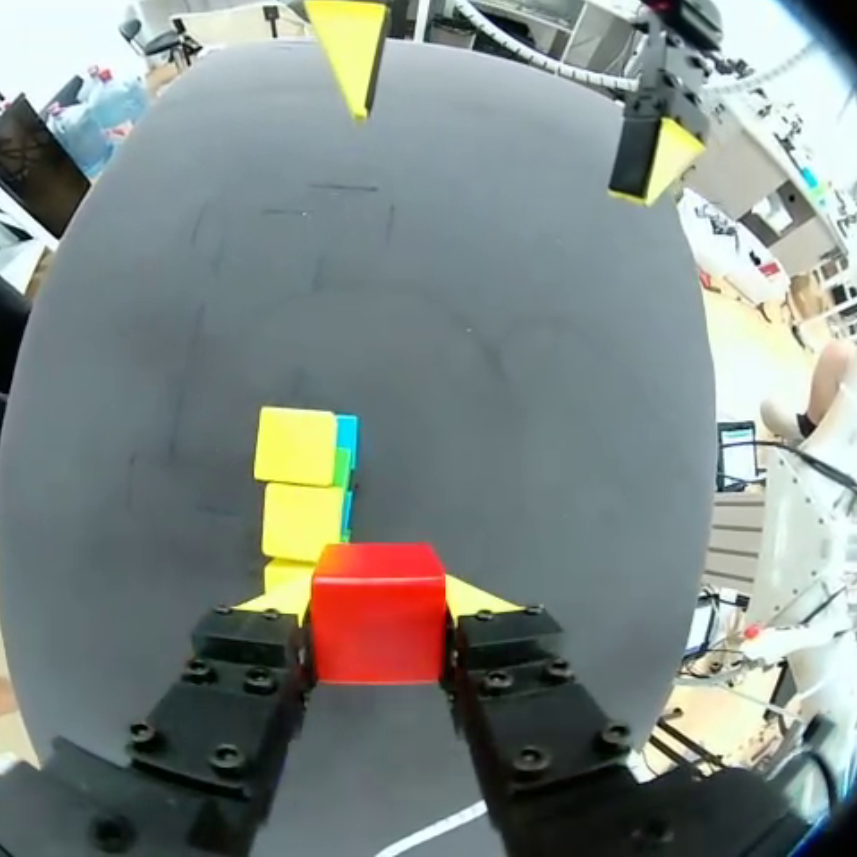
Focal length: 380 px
[request] Could you tell me whether the yellow cubes would fit into a gap 8 cm wide?
a: No
b: Yes
[reply] b: Yes
[request] how far away is the red cube from the camera in this shot
a: 3.1 cm
b: 5.0 cm
c: 8.2 cm
[reply] c: 8.2 cm
[request] what is distance of the yellow cubes to the camera
a: 24.8 cm
b: 14.8 cm
c: 5.3 cm
d: 8.8 cm
[reply] b: 14.8 cm
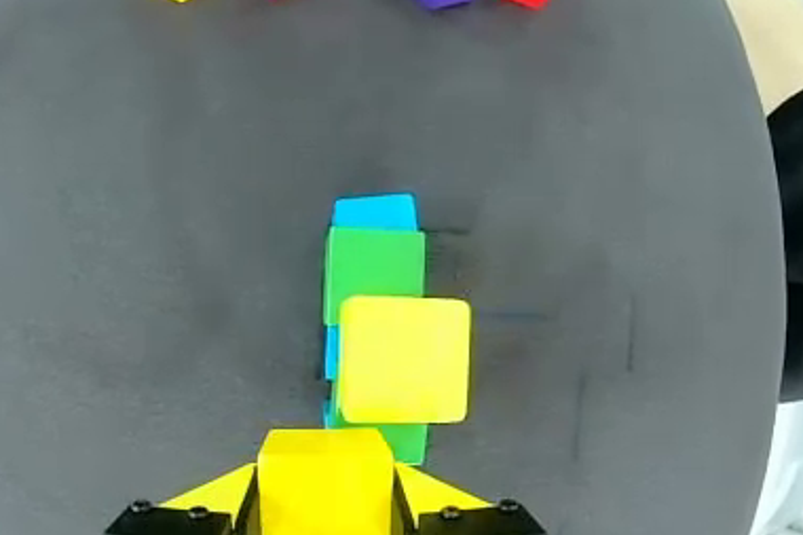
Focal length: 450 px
[request] how far away is the green cubes at 375,273 from the camera in this shot
a: 13.1 cm
b: 22.2 cm
c: 63.3 cm
d: 37.5 cm
[reply] a: 13.1 cm
[request] what is distance of the blue cubes at 375,210 to the camera
a: 16.2 cm
b: 30.7 cm
c: 8.5 cm
[reply] a: 16.2 cm
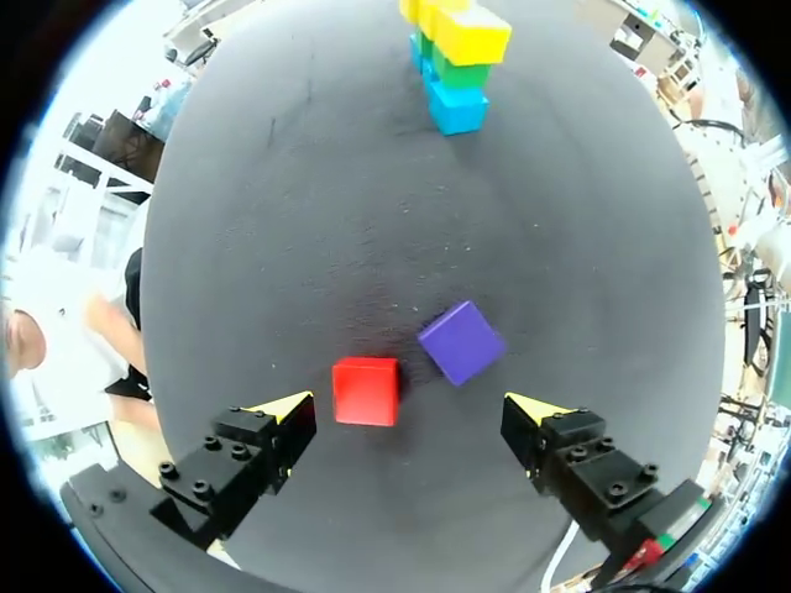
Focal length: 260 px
[request] how far away is the purple cube at 462,342 from the camera in this shot
a: 11.9 cm
b: 3.2 cm
c: 6.1 cm
[reply] a: 11.9 cm
[request] what is distance of the red cube at 365,389 to the camera
a: 45.6 cm
b: 6.2 cm
c: 23.5 cm
d: 12.1 cm
[reply] d: 12.1 cm
